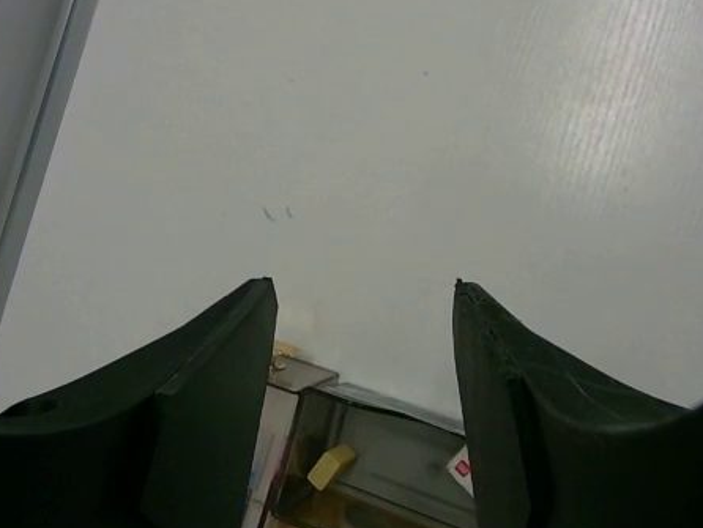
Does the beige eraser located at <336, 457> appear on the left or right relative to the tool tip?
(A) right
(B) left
(B)
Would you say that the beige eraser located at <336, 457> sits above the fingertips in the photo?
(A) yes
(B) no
(B)
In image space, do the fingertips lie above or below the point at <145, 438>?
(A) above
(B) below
(A)
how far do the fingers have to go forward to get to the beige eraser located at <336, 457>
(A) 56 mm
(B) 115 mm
(A)
